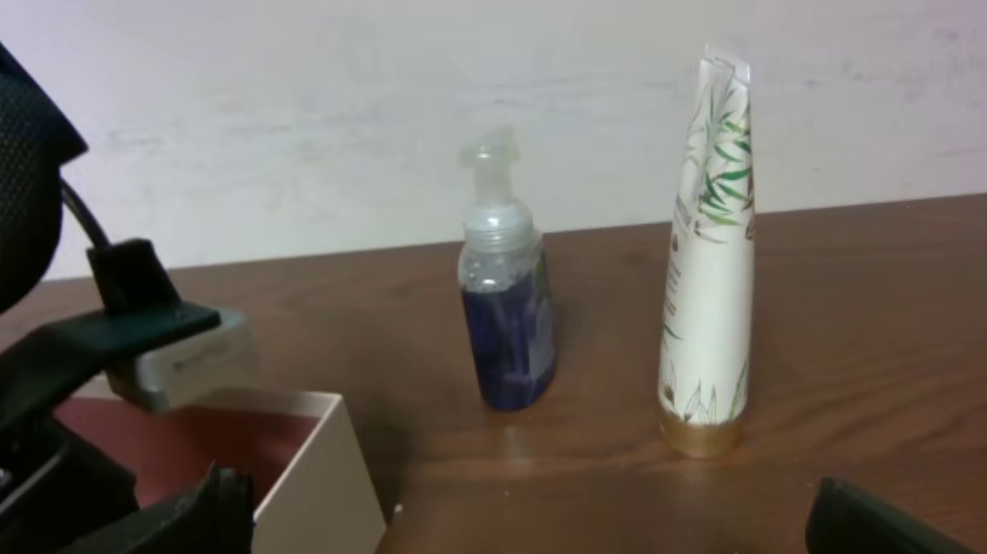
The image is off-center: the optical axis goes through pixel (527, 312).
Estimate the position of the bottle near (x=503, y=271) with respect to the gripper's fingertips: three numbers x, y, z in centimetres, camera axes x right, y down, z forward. (-1.3, -5.8, 23.2)
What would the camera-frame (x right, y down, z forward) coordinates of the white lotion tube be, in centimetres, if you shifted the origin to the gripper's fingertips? (8.6, -4.9, 17.1)
